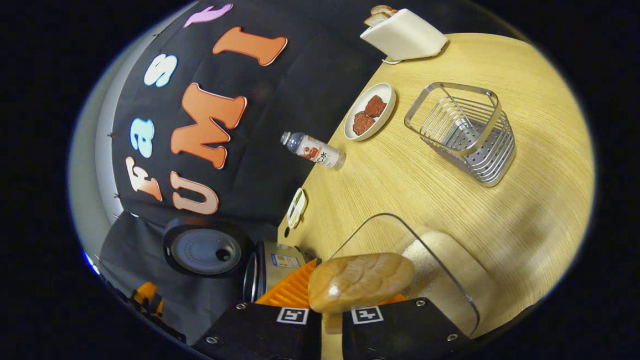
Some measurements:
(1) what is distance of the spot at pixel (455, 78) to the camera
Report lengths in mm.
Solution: 201 mm.
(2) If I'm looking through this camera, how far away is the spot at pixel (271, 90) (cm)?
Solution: That's 57.7 cm.
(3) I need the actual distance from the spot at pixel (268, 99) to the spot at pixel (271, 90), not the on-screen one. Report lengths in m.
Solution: My estimate is 0.041 m.
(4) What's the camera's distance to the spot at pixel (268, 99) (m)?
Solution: The camera is 0.596 m from the spot at pixel (268, 99).
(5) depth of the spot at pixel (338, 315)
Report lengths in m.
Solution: The camera is 0.066 m from the spot at pixel (338, 315).
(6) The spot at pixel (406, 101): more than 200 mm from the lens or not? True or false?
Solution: true
